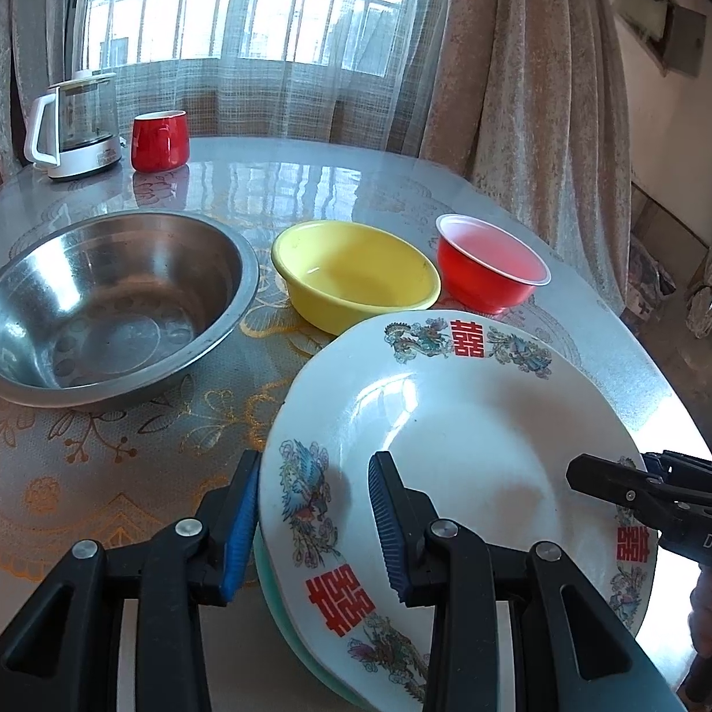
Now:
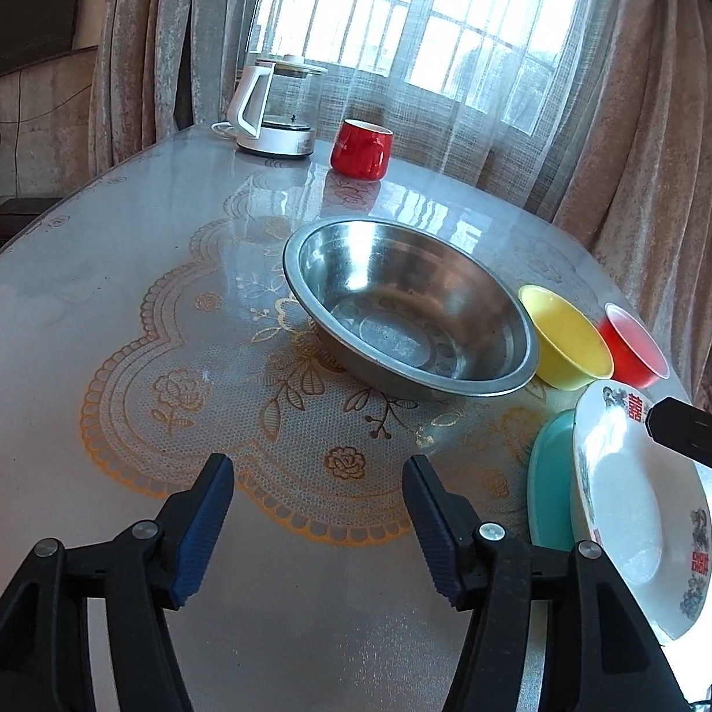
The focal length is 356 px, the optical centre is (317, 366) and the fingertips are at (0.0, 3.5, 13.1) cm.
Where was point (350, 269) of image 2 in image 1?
[54, 293]
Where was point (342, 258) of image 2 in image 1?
[38, 288]
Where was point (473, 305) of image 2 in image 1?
[185, 264]
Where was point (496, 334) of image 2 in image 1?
[221, 288]
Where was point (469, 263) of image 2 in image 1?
[173, 221]
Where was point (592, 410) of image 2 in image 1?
[341, 359]
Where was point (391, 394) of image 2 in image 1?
[92, 410]
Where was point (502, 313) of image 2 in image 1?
[220, 260]
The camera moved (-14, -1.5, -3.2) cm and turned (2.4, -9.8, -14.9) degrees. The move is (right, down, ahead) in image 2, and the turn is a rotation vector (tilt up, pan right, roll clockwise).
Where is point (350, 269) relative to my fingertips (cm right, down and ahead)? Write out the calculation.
Match in image 1: (54, 293)
Lens distortion: too large to triangulate
Depth by eye: about 26.2 cm
Right of the camera: about 2.5 cm
Down from the camera: about -7.4 cm
From the fingertips = (right, down, depth) - fingertips = (2.5, -7.4, 26.2) - (0.0, 3.5, 13.1) = (2.5, -10.9, 13.1) cm
Between the fingers? no
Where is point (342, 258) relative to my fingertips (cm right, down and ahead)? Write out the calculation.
Match in image 1: (38, 288)
Lens distortion: too large to triangulate
Depth by eye: about 25.5 cm
Right of the camera: about 1.9 cm
Down from the camera: about -8.0 cm
From the fingertips = (right, down, depth) - fingertips = (1.9, -8.0, 25.5) - (0.0, 3.5, 13.1) = (1.9, -11.5, 12.4) cm
Between the fingers? no
